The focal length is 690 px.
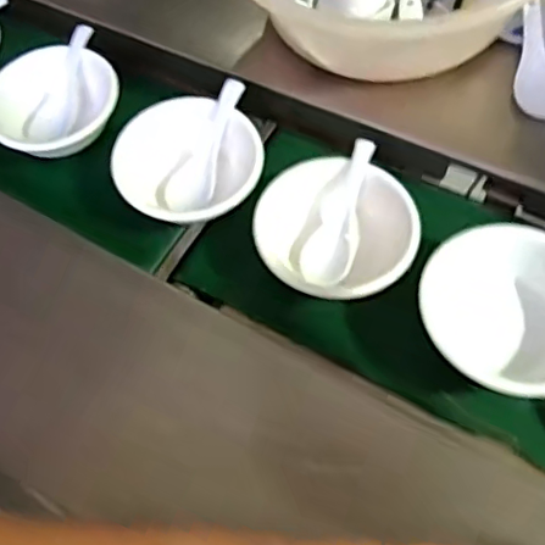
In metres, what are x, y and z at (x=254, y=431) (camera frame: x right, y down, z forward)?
(-0.012, 0.097, 0.432)

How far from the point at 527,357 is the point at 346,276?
12.9 cm

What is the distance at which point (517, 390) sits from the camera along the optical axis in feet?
1.47

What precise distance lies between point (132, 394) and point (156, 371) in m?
0.02

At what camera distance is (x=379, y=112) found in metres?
0.60

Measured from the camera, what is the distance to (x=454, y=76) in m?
0.59

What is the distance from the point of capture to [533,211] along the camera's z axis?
0.54 metres

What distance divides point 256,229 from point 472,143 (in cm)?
22.1

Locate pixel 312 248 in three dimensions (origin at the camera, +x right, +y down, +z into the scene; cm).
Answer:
(2.9, -1.8, 51.2)

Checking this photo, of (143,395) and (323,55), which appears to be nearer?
(143,395)

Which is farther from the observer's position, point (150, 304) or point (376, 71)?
point (376, 71)

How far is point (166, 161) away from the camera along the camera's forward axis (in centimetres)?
55.3

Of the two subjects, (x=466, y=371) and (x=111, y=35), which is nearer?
(x=466, y=371)

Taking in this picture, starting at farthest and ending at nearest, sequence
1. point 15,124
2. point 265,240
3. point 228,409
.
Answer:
point 15,124
point 265,240
point 228,409

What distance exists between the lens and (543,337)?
483 millimetres

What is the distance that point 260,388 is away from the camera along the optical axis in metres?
0.45

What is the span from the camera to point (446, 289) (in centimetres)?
47.3

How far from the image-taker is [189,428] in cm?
44.7

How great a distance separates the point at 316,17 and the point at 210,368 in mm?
281

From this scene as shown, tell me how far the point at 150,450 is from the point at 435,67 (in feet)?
1.16

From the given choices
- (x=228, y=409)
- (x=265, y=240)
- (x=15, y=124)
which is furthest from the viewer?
(x=15, y=124)

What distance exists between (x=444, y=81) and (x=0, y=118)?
37.7 centimetres

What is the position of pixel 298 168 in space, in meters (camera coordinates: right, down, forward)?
(0.019, -0.078, 0.516)
